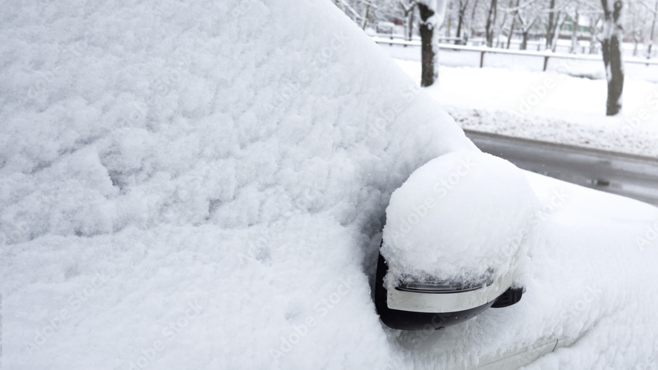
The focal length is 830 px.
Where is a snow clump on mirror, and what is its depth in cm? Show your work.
Pixel: (459, 220)
Edges: (382, 251), (533, 191)
Apparent size = √((533 - 382)² + (251 - 191)²) = 162 px
Actual size ≈ 23.0 cm
Distance = focal length × actual size / apparent size = 830 × 23.0 / 162 = 117.8 cm
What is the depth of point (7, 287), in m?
0.979
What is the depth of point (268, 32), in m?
1.196
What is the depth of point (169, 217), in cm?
108.0
